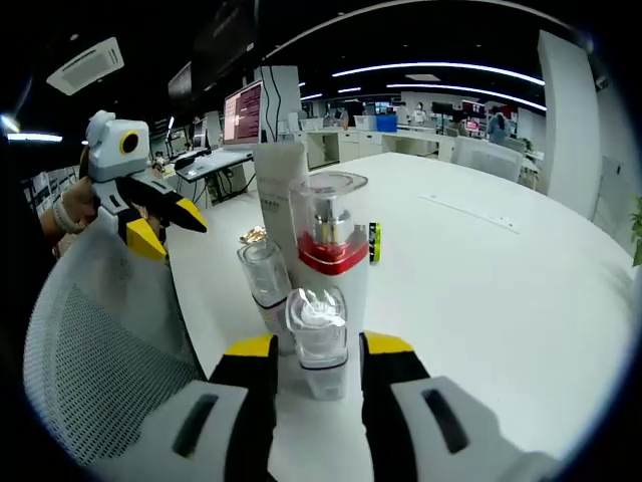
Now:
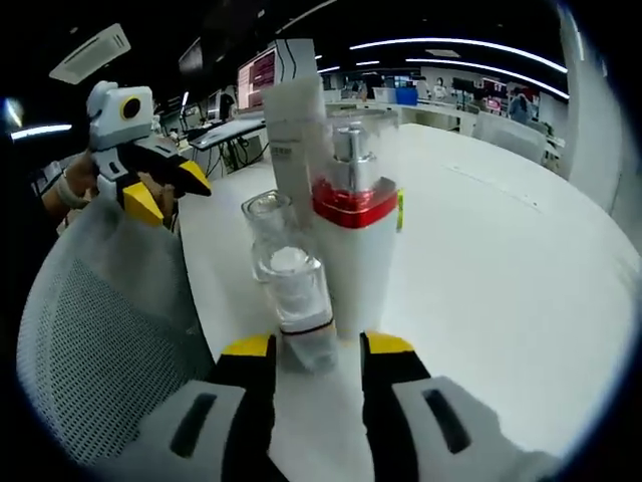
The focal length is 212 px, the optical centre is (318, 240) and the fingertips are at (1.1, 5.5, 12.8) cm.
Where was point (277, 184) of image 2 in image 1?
[266, 231]
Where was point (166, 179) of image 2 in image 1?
[161, 213]
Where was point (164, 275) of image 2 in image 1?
[156, 302]
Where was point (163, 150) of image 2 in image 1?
[159, 185]
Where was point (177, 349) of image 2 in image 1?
[169, 370]
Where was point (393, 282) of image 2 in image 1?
[373, 309]
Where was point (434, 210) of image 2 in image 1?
[411, 239]
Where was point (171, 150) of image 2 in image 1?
[166, 185]
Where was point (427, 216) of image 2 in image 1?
[404, 245]
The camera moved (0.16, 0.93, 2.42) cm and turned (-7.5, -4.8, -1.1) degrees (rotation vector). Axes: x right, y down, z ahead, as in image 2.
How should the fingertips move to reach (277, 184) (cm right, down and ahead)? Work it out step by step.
In image 1: (266, 231)
Lens distortion: too large to triangulate
Estimated depth ~ 14.5 cm
Right of the camera ~ -3.0 cm
Down from the camera ~ -4.0 cm
From the fingertips = (right, down, depth) - fingertips = (-3.0, -4.0, 14.5) - (1.1, 5.5, 12.8) = (-4.1, -9.5, 1.7) cm
Is that point where the fingertips would close? no
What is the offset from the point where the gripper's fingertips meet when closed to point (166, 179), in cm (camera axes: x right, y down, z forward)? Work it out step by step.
In image 1: (161, 213)
Lens distortion: too large to triangulate
Estimated depth ~ 17.6 cm
Right of the camera ~ -16.4 cm
Down from the camera ~ -6.5 cm
From the fingertips = (right, down, depth) - fingertips = (-16.4, -6.5, 17.6) - (1.1, 5.5, 12.8) = (-17.5, -12.0, 4.8) cm
Is that point where the fingertips would close? no
